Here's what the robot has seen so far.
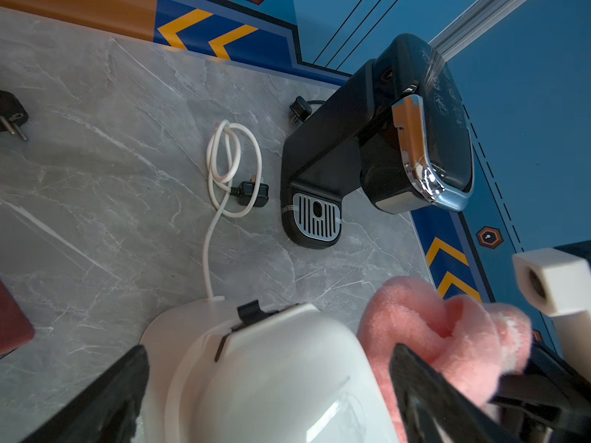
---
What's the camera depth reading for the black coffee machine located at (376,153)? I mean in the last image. ~29.7 cm
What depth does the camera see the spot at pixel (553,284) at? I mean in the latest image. ~15.8 cm
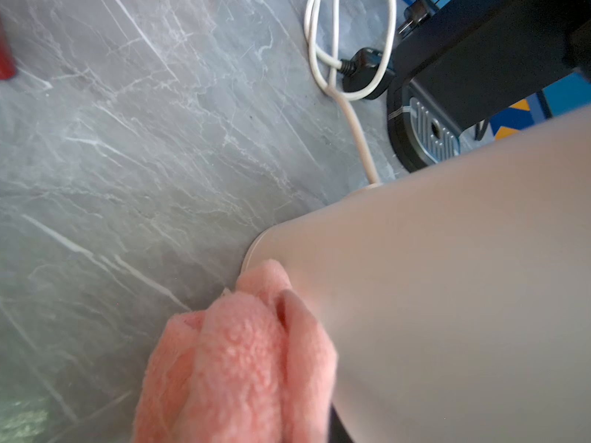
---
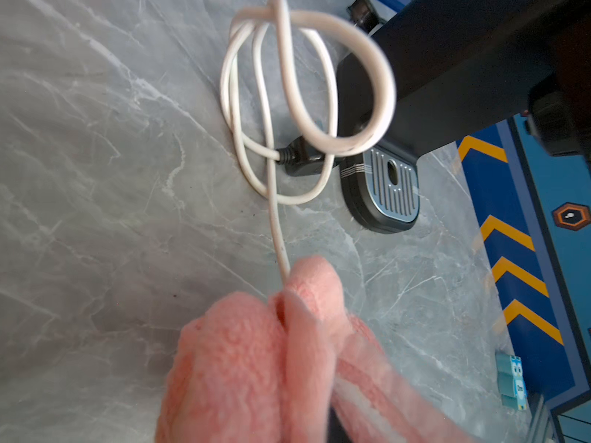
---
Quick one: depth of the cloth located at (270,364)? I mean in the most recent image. ~6.0 cm
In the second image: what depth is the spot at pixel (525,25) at ~25.4 cm
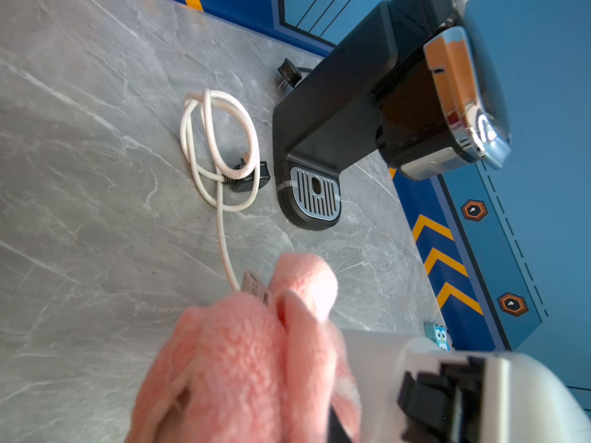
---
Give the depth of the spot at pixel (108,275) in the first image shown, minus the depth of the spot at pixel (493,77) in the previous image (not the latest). 5.1 cm
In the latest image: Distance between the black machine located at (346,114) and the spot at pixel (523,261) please ~51.4 cm
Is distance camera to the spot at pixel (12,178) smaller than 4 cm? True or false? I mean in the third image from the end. false
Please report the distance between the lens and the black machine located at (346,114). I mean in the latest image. ~29.7 cm
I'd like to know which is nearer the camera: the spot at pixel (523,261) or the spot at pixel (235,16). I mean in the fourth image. the spot at pixel (235,16)
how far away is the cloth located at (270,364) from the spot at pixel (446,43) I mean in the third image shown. ~25.1 cm
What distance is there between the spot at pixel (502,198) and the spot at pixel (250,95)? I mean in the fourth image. ~54.7 cm
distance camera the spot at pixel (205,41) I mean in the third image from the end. ~18.1 cm
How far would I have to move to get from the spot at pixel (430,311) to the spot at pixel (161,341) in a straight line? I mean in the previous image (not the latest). ~31.8 cm
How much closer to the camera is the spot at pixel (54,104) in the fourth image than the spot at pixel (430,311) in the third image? 13.1 cm
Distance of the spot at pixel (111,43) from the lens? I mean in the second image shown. ~13.9 cm
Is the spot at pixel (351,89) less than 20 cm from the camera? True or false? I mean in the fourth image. false
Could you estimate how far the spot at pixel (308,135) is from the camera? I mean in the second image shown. ~22.3 cm
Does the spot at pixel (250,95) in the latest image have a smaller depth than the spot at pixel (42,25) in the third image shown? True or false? false
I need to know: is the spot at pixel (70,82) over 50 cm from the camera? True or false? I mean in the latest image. false
